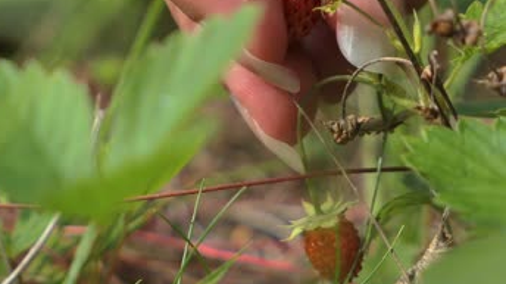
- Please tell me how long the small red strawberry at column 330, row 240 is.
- 13 millimetres
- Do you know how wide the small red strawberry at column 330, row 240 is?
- 8 millimetres
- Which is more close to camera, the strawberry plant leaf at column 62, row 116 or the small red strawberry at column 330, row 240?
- the strawberry plant leaf
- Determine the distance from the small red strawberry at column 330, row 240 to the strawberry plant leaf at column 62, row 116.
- 66 millimetres
